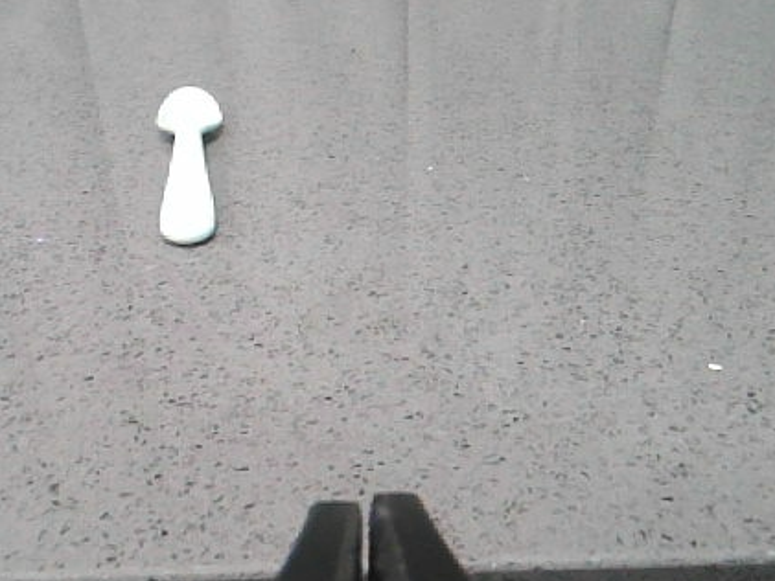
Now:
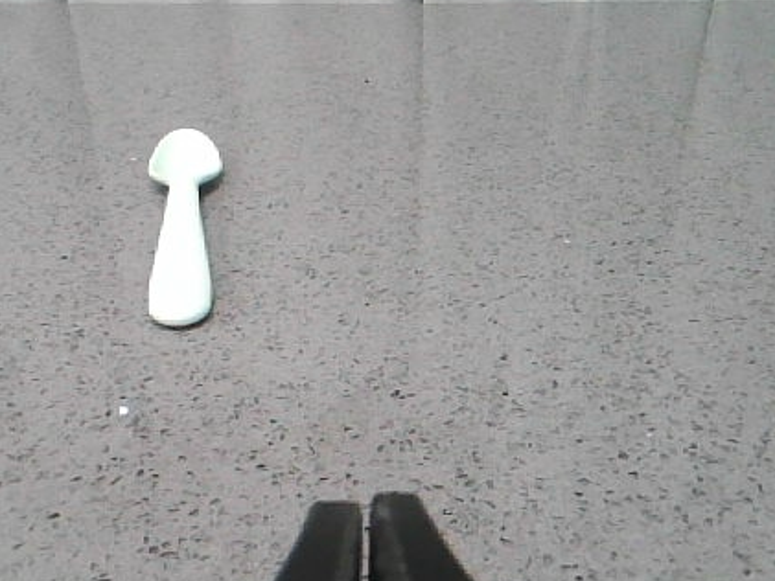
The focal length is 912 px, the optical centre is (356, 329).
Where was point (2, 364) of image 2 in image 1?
[38, 272]
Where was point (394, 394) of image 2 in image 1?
[371, 294]
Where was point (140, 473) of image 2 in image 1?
[159, 349]
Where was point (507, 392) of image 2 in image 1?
[466, 291]
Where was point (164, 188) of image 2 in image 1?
[171, 137]
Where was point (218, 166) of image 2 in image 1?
[219, 118]
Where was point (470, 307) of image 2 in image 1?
[438, 230]
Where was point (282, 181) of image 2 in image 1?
[276, 132]
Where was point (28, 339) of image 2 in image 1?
[58, 254]
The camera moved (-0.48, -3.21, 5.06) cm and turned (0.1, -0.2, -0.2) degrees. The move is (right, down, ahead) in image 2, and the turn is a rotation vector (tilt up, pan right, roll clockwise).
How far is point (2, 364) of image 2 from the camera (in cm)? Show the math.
In image 1: (38, 272)
Lens distortion: small
Without the rotation = (38, 272) rotated by (-0.1, 0.2, 0.2) degrees = (42, 273)
Parallax in y = 273 - 364 = -91 px
Pixels from centre = 273 - 329 = -56 px
Depth = (focal length · move down - pixels from centre · move ahead) / parallax = (912 · (-3.21) - (-56) · 5.06) / (-91) = (-2927.52 - (-283.36)) / (-91) = -2644.16 / (-91) = 29.1 cm
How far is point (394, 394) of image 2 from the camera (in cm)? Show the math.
In image 1: (371, 294)
Lens distortion: small
Without the rotation = (371, 294) rotated by (-0.1, 0.2, 0.2) degrees = (374, 296)
Parallax in y = 296 - 394 = -98 px
Pixels from centre = 296 - 329 = -33 px
Depth = (focal length · move down - pixels from centre · move ahead) / parallax = (912 · (-3.21) - (-33) · 5.06) / (-98) = (-2927.52 - (-166.98)) / (-98) = -2760.54 / (-98) = 28.2 cm
